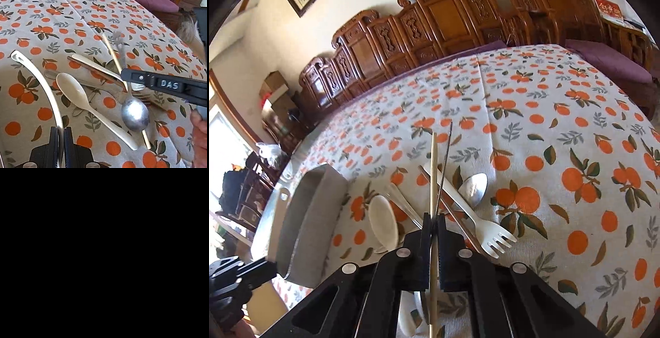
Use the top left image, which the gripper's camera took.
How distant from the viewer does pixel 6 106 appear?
0.720 feet

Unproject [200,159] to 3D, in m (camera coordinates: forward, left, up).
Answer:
(0.180, -0.126, -0.089)

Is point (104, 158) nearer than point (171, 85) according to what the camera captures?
No

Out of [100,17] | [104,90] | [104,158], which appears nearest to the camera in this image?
[104,158]

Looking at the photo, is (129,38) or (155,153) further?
(129,38)

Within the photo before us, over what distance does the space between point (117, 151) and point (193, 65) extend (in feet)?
1.12

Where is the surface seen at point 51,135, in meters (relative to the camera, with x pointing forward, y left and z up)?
(0.106, 0.033, -0.033)

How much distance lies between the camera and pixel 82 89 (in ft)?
0.86

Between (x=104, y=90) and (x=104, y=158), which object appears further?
(x=104, y=90)

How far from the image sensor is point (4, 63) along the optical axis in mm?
269

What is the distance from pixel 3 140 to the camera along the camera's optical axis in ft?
0.62

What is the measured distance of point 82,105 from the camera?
0.26m

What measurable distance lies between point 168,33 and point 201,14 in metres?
0.39

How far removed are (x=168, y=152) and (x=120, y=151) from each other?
8.2 cm

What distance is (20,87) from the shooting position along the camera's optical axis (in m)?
0.25

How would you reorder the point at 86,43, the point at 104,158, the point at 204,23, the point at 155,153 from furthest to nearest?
the point at 86,43, the point at 155,153, the point at 104,158, the point at 204,23

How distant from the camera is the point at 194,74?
414mm

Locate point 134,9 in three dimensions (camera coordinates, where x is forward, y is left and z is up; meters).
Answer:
(0.581, -0.121, 0.262)

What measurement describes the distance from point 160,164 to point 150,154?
0.073 ft

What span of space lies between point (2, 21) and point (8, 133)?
0.29m

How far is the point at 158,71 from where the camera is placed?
371 millimetres

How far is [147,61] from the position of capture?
382 mm

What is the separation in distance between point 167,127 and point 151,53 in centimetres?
19.5
